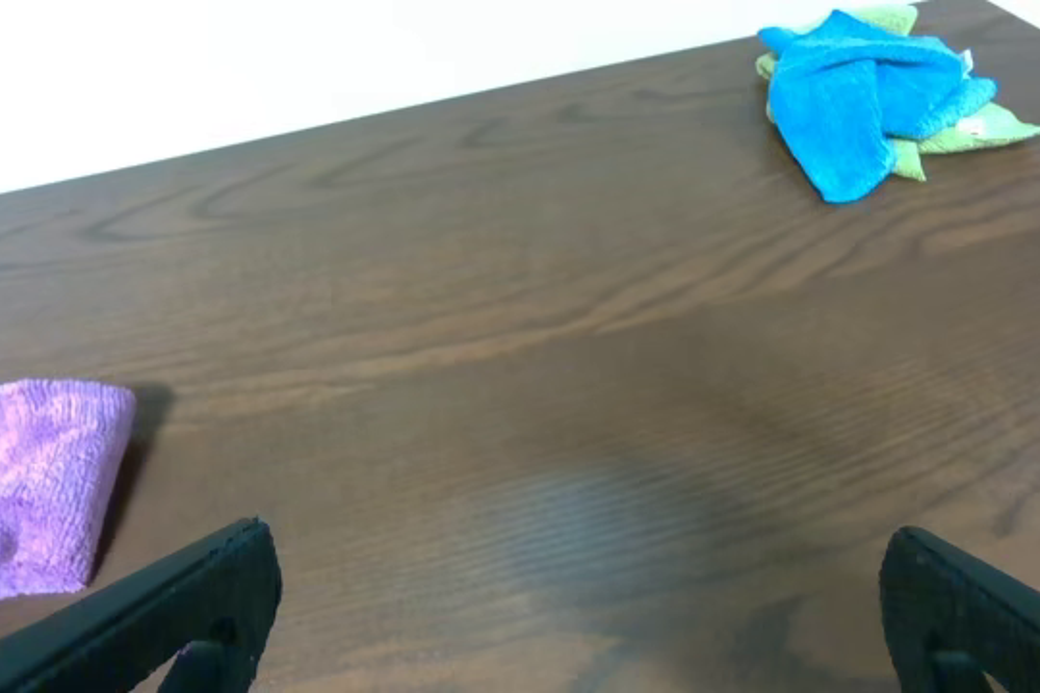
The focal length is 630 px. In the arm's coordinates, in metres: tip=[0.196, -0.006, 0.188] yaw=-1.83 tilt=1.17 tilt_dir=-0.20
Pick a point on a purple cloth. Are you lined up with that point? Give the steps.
Purple cloth: pixel (45, 426)
Spot straight below the gripper: below the picture
Gap right in the picture ~ -0.305 m
Gap up in the picture ~ 0.149 m
Picture right, in the arm's axes = (cos(yaw), sin(yaw)) = (cos(-1.83), sin(-1.83)) = (-0.256, -0.967)
Picture up, in the arm's axes = (-sin(yaw), cos(yaw)) = (0.967, -0.256)
Move = gap right * picture right + gap up * picture up = -0.305 * (-0.256, -0.967) + 0.149 * (0.967, -0.256) = (0.222, 0.257) m
Target = tip + move = (0.196, -0.006) + (0.222, 0.257) = (0.418, 0.251) m
Length of the move = sqrt(0.222**2 + 0.257**2) = 0.340 m
Lined up (within 0.02 m)? 0.340 >= 0.02, so no
